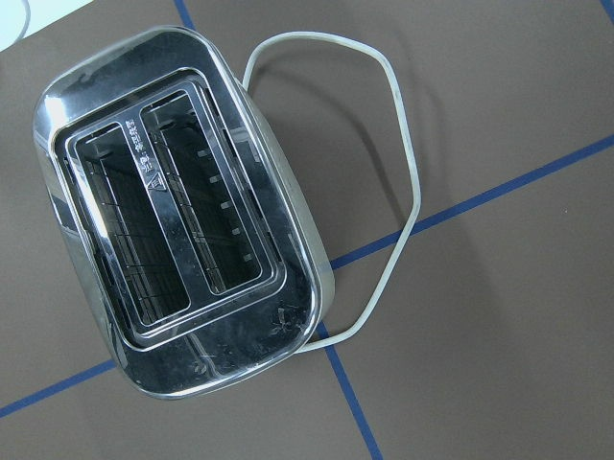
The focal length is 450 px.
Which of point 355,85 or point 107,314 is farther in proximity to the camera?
point 355,85

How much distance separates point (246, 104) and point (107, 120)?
0.10m

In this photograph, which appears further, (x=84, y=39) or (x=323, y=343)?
(x=84, y=39)

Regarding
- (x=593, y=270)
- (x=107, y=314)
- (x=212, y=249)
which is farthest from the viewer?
(x=593, y=270)

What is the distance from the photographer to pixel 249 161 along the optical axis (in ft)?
0.99

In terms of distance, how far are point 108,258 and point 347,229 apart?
244 millimetres

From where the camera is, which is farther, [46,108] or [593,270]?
[593,270]

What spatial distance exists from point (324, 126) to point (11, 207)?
0.38 metres

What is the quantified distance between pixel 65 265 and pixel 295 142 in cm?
30.1

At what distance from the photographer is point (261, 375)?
0.48 metres

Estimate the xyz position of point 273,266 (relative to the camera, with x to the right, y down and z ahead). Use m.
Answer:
(-0.022, 0.023, 0.294)

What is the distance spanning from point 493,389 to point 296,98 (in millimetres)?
365

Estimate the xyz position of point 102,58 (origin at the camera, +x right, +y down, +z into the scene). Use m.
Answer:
(-0.146, -0.124, 0.318)

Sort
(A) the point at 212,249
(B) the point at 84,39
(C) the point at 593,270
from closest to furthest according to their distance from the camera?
(A) the point at 212,249
(C) the point at 593,270
(B) the point at 84,39

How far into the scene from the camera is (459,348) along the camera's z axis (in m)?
0.45

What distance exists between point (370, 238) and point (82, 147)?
0.922 feet

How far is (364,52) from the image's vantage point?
48.3cm

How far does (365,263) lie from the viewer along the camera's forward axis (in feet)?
1.54

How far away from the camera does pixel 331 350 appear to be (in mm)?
467

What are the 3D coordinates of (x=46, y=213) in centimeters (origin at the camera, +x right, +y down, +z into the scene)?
(-30.6, -2.2, 52.2)

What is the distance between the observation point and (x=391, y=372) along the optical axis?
1.500 ft

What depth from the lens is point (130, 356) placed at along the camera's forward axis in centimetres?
30.1

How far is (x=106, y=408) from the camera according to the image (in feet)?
1.63
